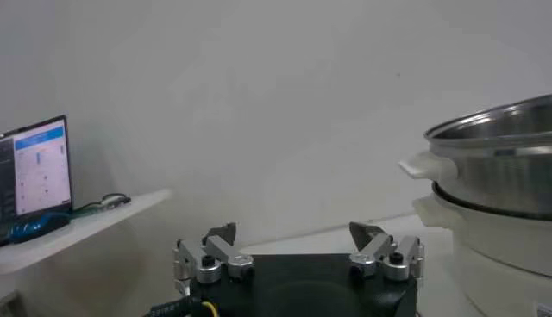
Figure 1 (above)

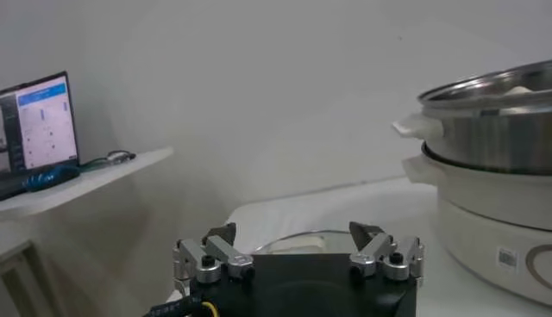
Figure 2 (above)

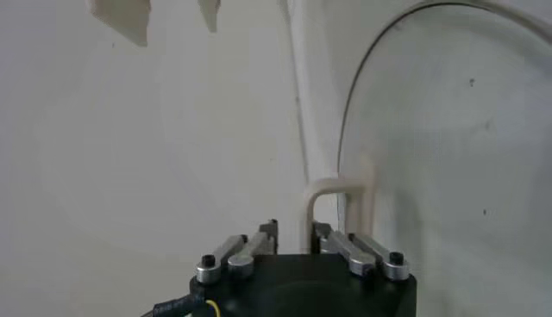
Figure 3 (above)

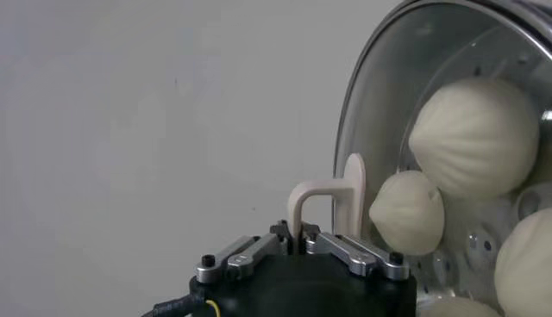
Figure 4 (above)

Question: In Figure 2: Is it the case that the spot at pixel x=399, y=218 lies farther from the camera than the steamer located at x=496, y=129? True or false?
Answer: True

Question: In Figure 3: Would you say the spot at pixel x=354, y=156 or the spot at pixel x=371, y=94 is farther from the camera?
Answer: The spot at pixel x=354, y=156 is the farther one.

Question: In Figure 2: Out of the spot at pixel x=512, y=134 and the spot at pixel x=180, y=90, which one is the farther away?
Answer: The spot at pixel x=180, y=90 is the more distant one.

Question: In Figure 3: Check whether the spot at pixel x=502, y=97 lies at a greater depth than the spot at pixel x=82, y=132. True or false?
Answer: False

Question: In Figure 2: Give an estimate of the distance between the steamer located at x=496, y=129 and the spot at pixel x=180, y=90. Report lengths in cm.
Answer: I'd say 69.7 centimetres.

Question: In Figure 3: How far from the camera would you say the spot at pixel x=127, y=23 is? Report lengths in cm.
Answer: Close to 20.3 centimetres.

